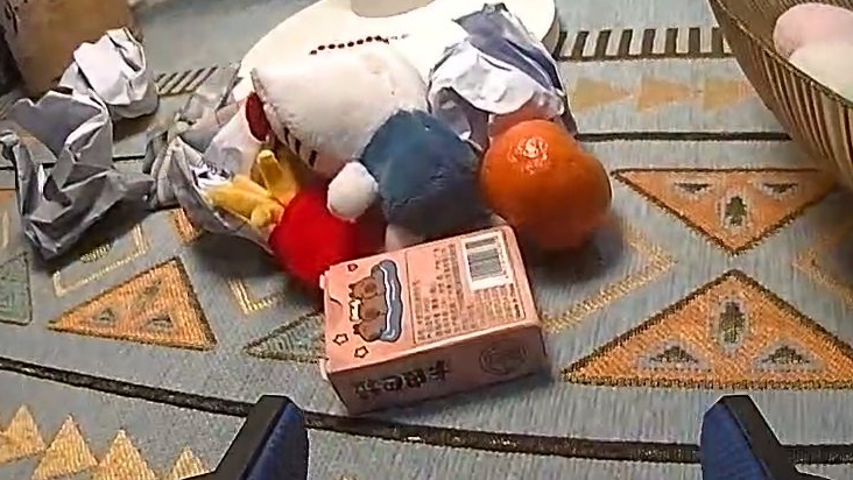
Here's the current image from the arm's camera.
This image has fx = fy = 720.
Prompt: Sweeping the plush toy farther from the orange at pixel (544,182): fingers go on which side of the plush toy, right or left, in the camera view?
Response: Right

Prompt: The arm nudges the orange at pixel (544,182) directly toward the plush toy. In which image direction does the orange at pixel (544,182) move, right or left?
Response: Left

